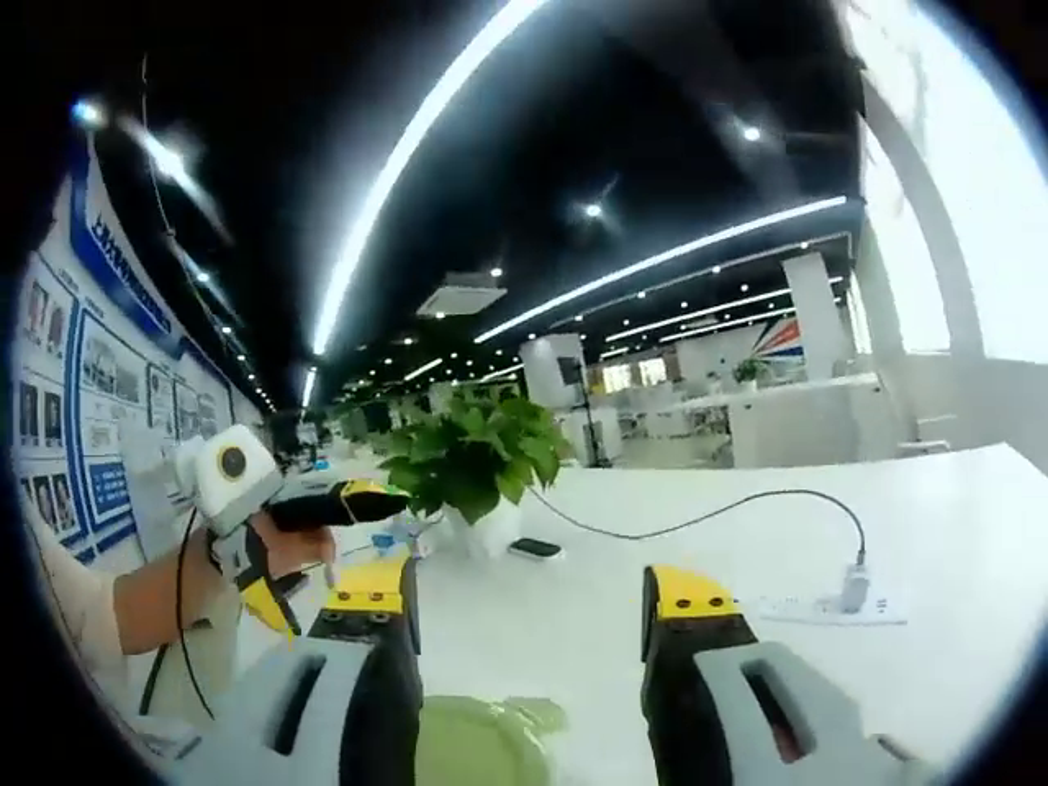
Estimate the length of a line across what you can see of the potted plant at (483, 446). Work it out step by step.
Real span: about 27.4 cm
Endpoints: (433, 513), (520, 398)
Apparent span = sqrt((520 - 433)^2 + (513 - 398)^2) = 144 px
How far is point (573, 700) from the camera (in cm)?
24.5
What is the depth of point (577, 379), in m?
4.193
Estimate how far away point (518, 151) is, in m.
2.060
